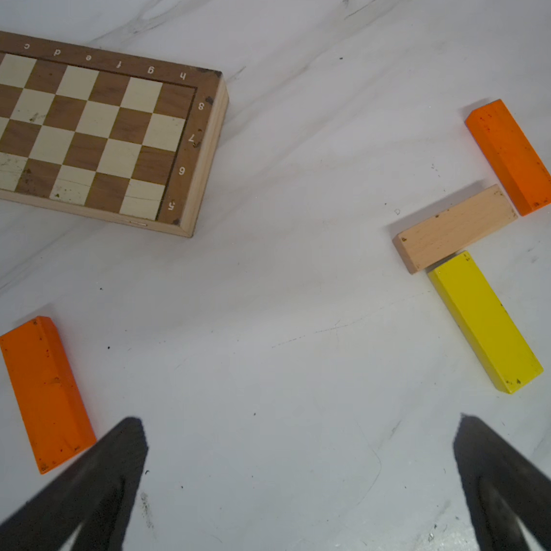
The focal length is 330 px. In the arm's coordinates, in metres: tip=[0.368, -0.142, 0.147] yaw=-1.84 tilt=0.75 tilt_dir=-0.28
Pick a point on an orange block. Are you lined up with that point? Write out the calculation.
Orange block: pixel (55, 420)
Going straight down, the gripper lands at: (300, 389)
Offset right in the image ≈ -0.154 m
Offset up in the image ≈ -0.017 m
Image right, in the arm's axes = (cos(yaw), sin(yaw)) = (cos(-1.84), sin(-1.84)) = (-0.266, -0.964)
Image up, in the arm's axes = (-sin(yaw), cos(yaw)) = (0.964, -0.266)
Move = offset right × image right + offset up × image up = -0.154 × (-0.266, -0.964) + (-0.017) × (0.964, -0.266) = (0.025, 0.153) m
Goal = tip + move = (0.368, -0.142) + (0.025, 0.153) = (0.393, 0.011) m
Length of the move = √(0.025² + 0.153²) = 0.155 m
Lined up (within 0.02 m)? 0.155 ≥ 0.02, so no
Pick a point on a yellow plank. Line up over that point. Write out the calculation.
Yellow plank: pixel (511, 364)
Going straight down, the gripper lands at: (300, 389)
Offset right in the image ≈ 0.141 m
Offset up in the image ≈ 0.015 m
Image right, in the arm's axes = (cos(yaw), sin(yaw)) = (cos(-1.84), sin(-1.84)) = (-0.266, -0.964)
Image up, in the arm's axes = (-sin(yaw), cos(yaw)) = (0.964, -0.266)
Move = offset right × image right + offset up × image up = 0.141 × (-0.266, -0.964) + 0.015 × (0.964, -0.266) = (-0.023, -0.140) m
Goal = tip + move = (0.368, -0.142) + (-0.023, -0.140) = (0.345, -0.282) m
Length of the move = √((-0.023)² + (-0.140)²) = 0.142 m
Lined up already (within 0.02 m)? 0.142 ≥ 0.02, so no
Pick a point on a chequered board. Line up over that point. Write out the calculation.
Chequered board: pixel (39, 125)
Going straight down, the gripper lands at: (300, 389)
Offset right in the image ≈ -0.191 m
Offset up in the image ≈ 0.172 m
Image right, in the arm's axes = (cos(yaw), sin(yaw)) = (cos(-1.84), sin(-1.84)) = (-0.266, -0.964)
Image up, in the arm's axes = (-sin(yaw), cos(yaw)) = (0.964, -0.266)
Move = offset right × image right + offset up × image up = -0.191 × (-0.266, -0.964) + 0.172 × (0.964, -0.266) = (0.217, 0.138) m
Goal = tip + move = (0.368, -0.142) + (0.217, 0.138) = (0.585, -0.004) m
Length of the move = √(0.217² + 0.138²) = 0.257 m
Lined up already (within 0.02 m)? 0.257 ≥ 0.02, so no
